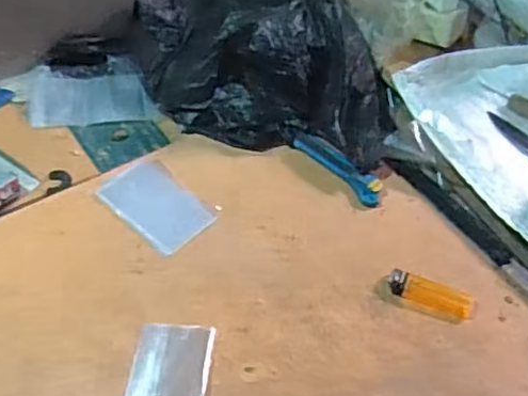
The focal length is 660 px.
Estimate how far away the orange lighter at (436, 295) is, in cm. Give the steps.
Opposite edges: (387, 280), (473, 312)
Real span ≈ 8.5 cm
Span in pixels = √((473 - 387)² + (312 - 280)²) = 92 px
Distance = focal length · real span / span in pixels = 660 · 8.5 / 92 = 61.0 cm
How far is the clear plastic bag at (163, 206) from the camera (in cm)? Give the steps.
Opposite edges: (119, 172), (192, 239)
Real span ≈ 9.9 cm
Span in pixels = √((192 - 119)² + (239 - 172)²) = 99 px
Distance = focal length · real span / span in pixels = 660 · 9.9 / 99 = 66.0 cm
